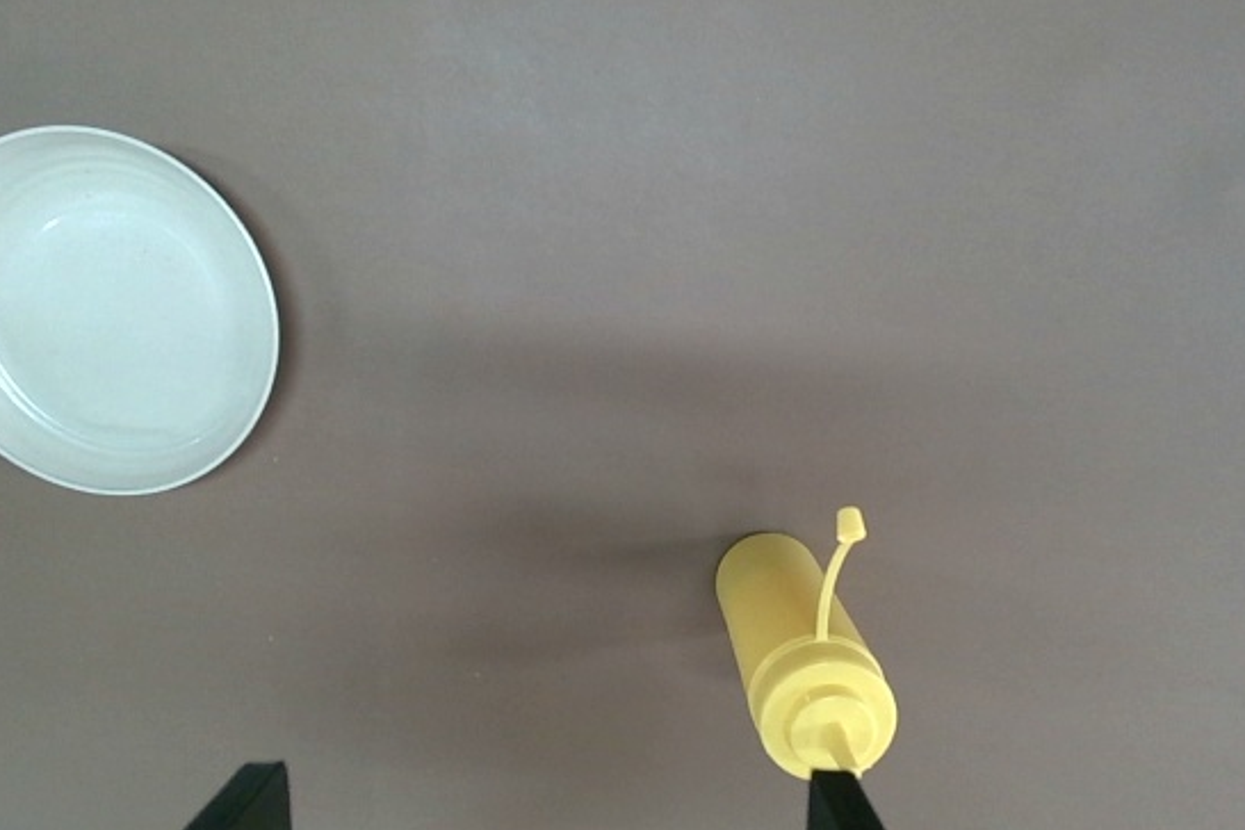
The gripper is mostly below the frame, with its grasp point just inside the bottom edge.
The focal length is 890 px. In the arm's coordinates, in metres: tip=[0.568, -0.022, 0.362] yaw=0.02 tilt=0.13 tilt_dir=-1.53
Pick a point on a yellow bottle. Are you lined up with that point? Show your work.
Yellow bottle: pixel (799, 671)
Going straight down, the gripper lands at: (586, 419)
Gap right in the picture ≈ 0.092 m
Gap up in the picture ≈ -0.081 m
Picture right, in the arm's axes = (cos(yaw), sin(yaw)) = (cos(0.02), sin(0.02)) = (1.000, 0.020)
Picture up, in the arm's axes = (-sin(yaw), cos(yaw)) = (-0.020, 1.000)
Move = gap right * picture right + gap up * picture up = 0.092 * (1.000, 0.020) + (-0.081) * (-0.020, 1.000) = (0.094, -0.079) m
Target = tip + move = (0.568, -0.022) + (0.094, -0.079) = (0.662, -0.101) m
Distance to move = sqrt(0.094^2 + (-0.079)^2) = 0.123 m
Lined up (within 0.02 m)? 0.123 >= 0.02, so no
